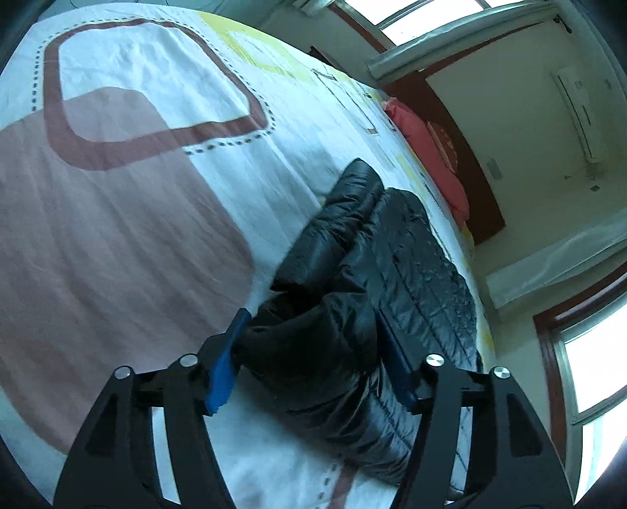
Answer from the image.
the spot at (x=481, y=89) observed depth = 1160 mm
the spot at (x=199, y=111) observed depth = 162 mm
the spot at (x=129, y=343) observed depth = 79 mm
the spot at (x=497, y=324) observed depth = 965 mm
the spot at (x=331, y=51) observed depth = 1440 mm
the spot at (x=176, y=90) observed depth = 150 mm
